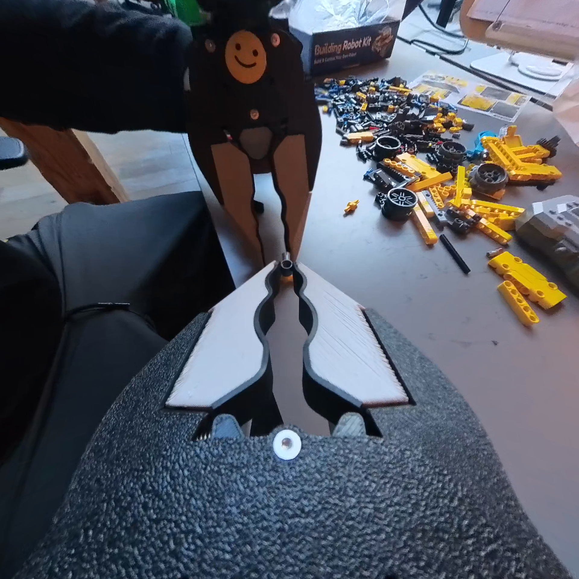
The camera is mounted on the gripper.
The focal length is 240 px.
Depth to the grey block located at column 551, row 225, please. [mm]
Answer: 214 mm.
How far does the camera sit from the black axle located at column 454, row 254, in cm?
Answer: 23.0 cm.
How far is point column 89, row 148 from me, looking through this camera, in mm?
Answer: 960 mm.
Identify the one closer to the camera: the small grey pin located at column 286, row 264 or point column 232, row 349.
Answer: Point column 232, row 349.
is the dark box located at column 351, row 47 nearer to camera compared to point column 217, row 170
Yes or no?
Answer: No.
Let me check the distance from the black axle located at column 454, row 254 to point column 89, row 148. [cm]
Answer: 130.7 cm.
